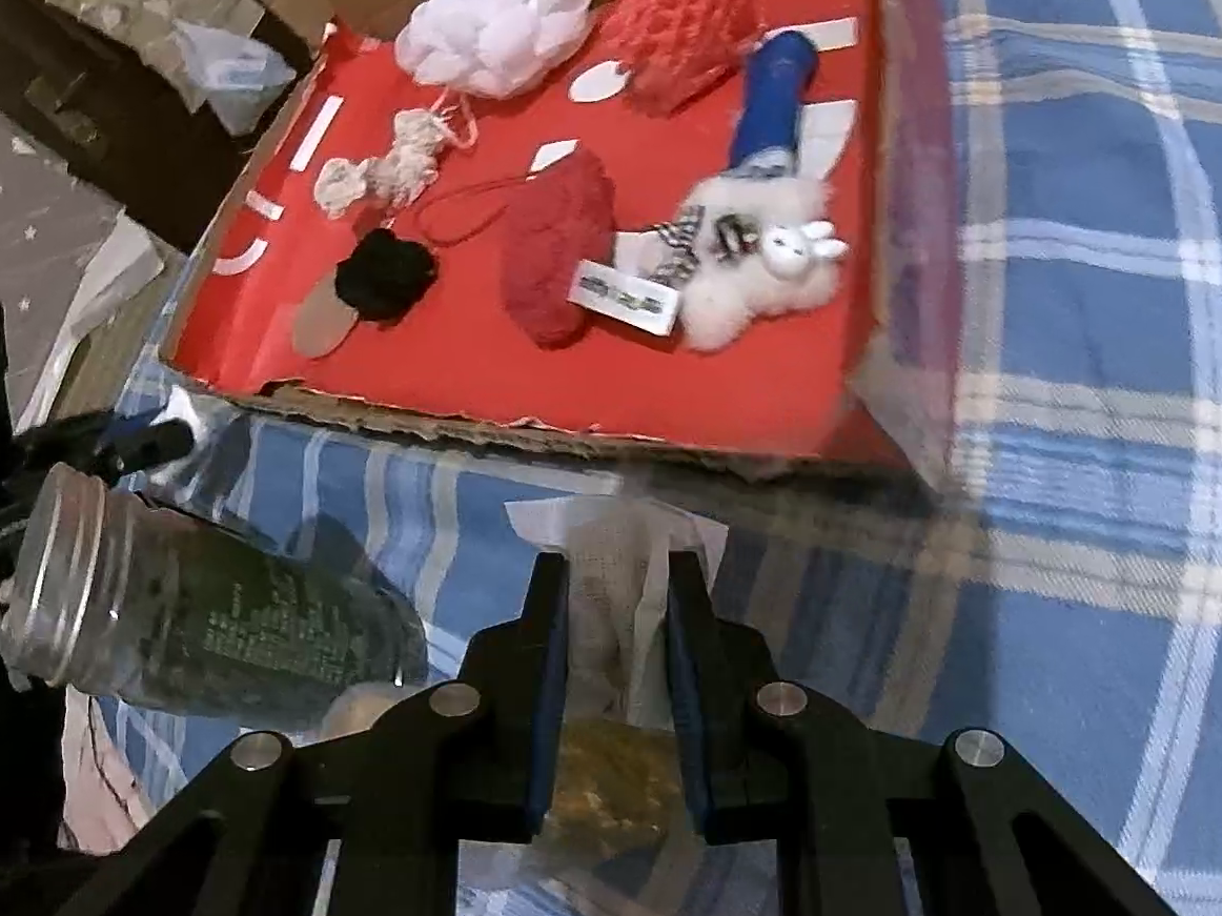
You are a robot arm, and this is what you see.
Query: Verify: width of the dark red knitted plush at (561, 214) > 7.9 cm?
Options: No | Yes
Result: No
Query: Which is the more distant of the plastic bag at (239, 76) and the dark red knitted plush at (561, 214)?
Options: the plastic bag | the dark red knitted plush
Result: the plastic bag
